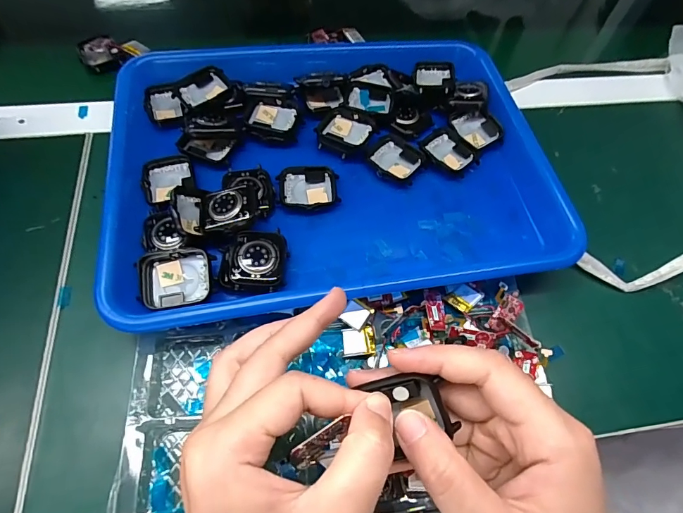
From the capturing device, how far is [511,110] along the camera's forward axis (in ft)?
1.121

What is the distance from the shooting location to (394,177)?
0.316m

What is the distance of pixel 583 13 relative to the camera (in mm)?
816

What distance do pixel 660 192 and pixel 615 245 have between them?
86 millimetres

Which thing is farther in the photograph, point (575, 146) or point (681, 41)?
point (681, 41)

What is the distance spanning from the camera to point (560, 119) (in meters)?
0.389

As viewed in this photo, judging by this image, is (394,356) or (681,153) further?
(681,153)

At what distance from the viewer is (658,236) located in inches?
13.26

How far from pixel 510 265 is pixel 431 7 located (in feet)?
2.326

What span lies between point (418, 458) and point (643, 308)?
0.833 ft

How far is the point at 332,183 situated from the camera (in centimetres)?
30.9

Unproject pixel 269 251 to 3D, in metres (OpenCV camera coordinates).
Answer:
(-0.048, -0.004, 0.264)

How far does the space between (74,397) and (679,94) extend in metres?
0.592

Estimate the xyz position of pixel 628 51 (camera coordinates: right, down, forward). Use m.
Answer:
(0.589, -0.421, 0.816)

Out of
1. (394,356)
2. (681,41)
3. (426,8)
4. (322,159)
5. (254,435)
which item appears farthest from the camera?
(426,8)

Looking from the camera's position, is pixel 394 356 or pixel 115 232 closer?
pixel 394 356

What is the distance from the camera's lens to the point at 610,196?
1.148ft

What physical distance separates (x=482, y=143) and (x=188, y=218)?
0.250 meters

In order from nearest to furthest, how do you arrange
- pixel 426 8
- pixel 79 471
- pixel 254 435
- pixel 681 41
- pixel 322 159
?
pixel 254 435 < pixel 79 471 < pixel 322 159 < pixel 681 41 < pixel 426 8

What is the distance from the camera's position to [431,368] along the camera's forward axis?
6.53 inches

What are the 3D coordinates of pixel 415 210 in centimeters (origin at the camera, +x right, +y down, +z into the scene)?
(5.8, -3.6, 30.9)

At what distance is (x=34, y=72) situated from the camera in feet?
3.959
